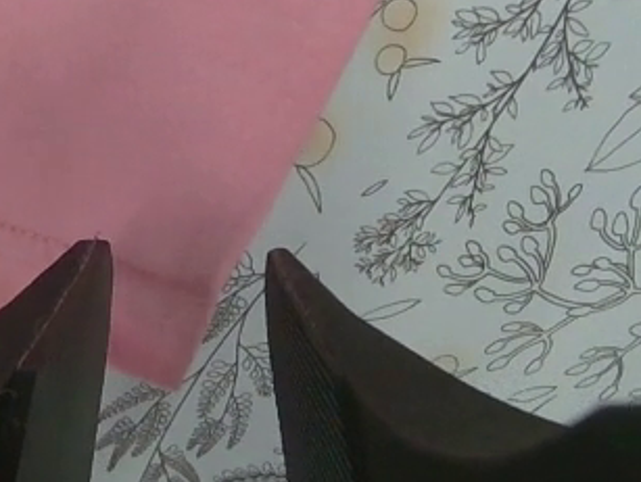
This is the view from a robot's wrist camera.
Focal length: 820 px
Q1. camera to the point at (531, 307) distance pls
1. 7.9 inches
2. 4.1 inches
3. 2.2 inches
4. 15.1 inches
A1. 1

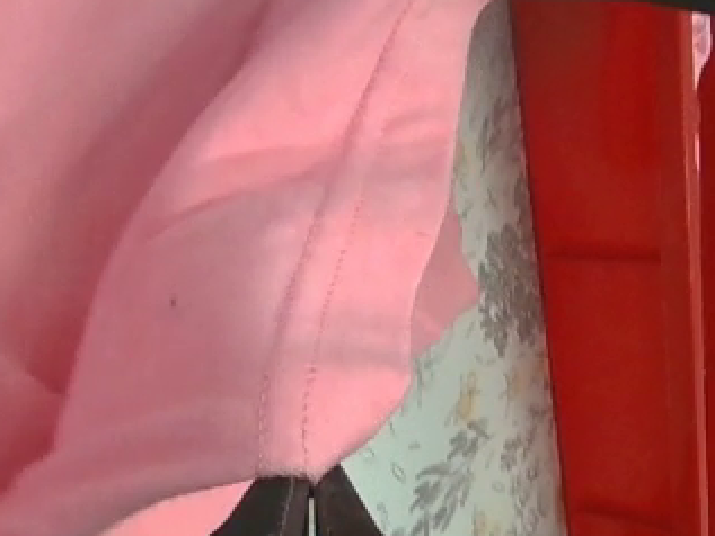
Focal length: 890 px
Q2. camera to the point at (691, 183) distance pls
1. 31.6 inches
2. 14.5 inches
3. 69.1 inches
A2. 2

